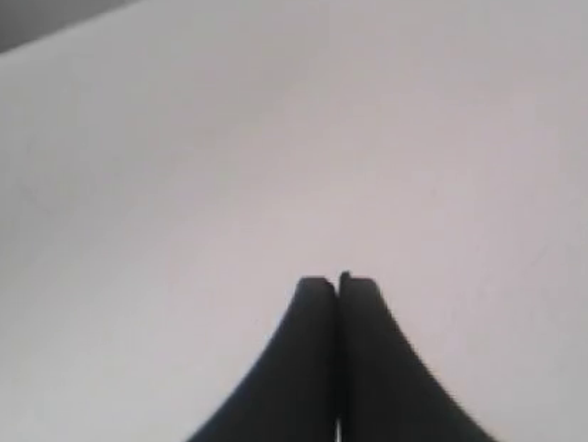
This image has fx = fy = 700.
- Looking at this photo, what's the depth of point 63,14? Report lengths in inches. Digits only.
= 42.4
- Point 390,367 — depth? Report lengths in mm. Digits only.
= 89
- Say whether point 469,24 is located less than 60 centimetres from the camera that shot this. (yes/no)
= yes
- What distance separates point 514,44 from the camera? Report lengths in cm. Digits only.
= 45.8
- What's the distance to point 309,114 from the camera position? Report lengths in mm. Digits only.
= 480
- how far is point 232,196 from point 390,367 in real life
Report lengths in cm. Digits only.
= 38.4
